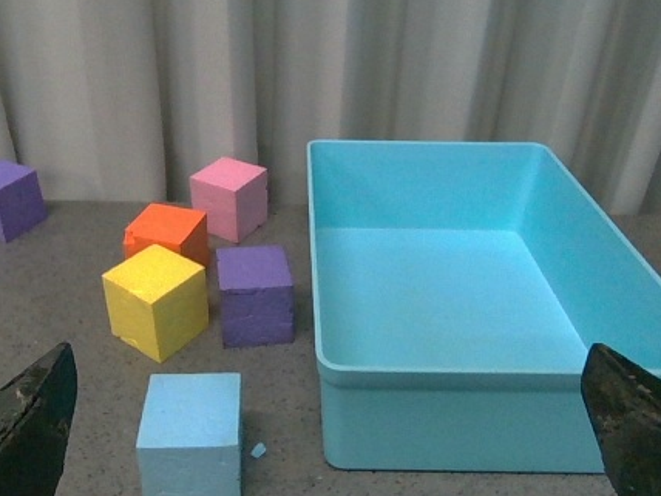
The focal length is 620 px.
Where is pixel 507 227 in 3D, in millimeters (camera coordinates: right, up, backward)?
(189, 22, -686)

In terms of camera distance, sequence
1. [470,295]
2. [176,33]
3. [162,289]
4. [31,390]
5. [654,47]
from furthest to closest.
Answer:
[654,47]
[176,33]
[470,295]
[162,289]
[31,390]

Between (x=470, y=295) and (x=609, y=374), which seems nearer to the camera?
(x=609, y=374)

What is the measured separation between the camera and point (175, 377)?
396 millimetres

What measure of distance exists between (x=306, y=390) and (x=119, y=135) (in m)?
0.368

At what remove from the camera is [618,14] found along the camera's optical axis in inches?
26.26

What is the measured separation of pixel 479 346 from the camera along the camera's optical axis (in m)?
0.527

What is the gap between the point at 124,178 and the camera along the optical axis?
69.0 cm

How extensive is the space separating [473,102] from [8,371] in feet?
1.762

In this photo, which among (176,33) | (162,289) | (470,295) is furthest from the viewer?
(176,33)

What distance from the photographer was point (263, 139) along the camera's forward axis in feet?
2.395

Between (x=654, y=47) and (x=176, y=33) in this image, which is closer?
(x=176, y=33)

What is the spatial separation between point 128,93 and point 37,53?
0.106 metres

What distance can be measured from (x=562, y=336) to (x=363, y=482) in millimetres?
234

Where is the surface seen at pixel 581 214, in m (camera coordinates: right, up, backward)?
(0.214, 0.030, -0.551)

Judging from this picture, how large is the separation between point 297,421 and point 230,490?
8.2 cm

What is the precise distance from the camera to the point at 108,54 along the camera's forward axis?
609 millimetres

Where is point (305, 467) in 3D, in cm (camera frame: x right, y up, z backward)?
(-1.8, -14.6, -41.5)

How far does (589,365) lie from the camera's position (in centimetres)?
10.4

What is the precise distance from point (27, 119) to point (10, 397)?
2.203 ft

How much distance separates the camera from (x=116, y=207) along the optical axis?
2.253 feet

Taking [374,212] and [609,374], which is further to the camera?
[374,212]

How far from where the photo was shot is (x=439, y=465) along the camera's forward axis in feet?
1.348
